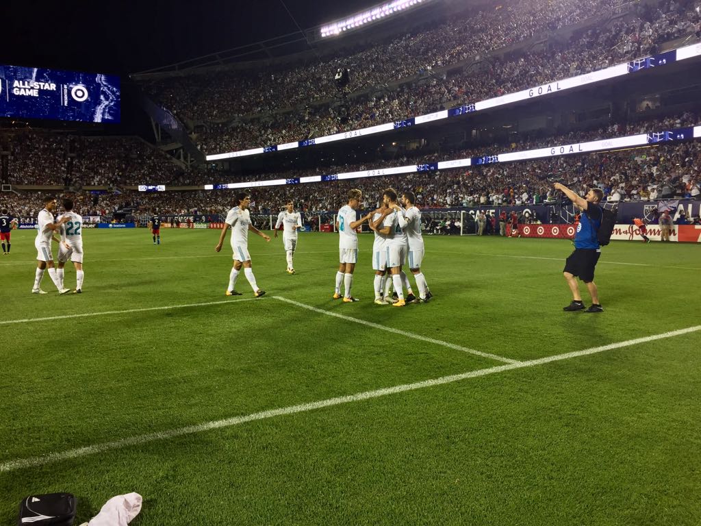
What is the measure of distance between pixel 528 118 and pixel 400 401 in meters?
44.2

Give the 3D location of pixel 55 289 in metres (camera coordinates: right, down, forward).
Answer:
(-7.37, 0.66, 11.94)

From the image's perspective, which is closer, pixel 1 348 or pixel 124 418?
pixel 124 418

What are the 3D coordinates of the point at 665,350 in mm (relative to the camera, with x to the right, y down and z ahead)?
(3989, 1107, 6070)

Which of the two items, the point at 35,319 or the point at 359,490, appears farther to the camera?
the point at 35,319

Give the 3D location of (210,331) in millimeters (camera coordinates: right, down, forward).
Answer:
(-2167, 1065, 7410)

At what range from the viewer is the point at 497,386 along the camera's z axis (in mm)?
4816

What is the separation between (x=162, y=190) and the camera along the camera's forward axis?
7344cm

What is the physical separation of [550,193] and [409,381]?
108ft

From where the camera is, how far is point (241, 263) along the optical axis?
1080 cm

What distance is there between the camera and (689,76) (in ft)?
108

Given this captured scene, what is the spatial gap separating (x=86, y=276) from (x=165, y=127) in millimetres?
68593

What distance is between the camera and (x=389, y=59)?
182 ft

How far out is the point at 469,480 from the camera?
10.1 feet

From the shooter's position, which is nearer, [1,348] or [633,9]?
[1,348]

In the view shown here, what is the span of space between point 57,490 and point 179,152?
83.4 meters

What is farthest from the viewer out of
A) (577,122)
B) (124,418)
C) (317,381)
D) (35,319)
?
(577,122)

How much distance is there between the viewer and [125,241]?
1277 inches

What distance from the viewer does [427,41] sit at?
5338 centimetres

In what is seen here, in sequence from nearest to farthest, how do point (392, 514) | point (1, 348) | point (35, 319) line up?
point (392, 514), point (1, 348), point (35, 319)

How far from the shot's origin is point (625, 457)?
336 centimetres

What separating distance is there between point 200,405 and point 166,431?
1.85 ft

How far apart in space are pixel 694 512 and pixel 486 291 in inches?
327
